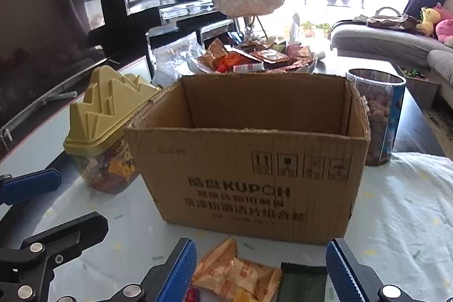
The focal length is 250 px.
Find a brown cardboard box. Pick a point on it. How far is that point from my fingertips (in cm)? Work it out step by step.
Where the fingertips would meet: pixel (263, 243), depth ≈ 12.9 cm
Brown cardboard box: pixel (245, 154), depth ≈ 20.5 cm
Forward = object depth - fingertip depth = 20.5 - 12.9 = 7.6 cm
Right of the fingertips ≈ -1.4 cm
Down from the fingertips ≈ -5.3 cm
Distance = sqrt(forward^2 + right^2 + down^2) = sqrt(7.6^2 + (-1.4)^2 + (-5.3)^2) = 9.4 cm
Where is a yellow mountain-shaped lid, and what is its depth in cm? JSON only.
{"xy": [113, 96], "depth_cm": 34.1}
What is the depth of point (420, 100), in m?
1.35
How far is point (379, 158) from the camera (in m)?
0.37
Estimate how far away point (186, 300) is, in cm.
22.1
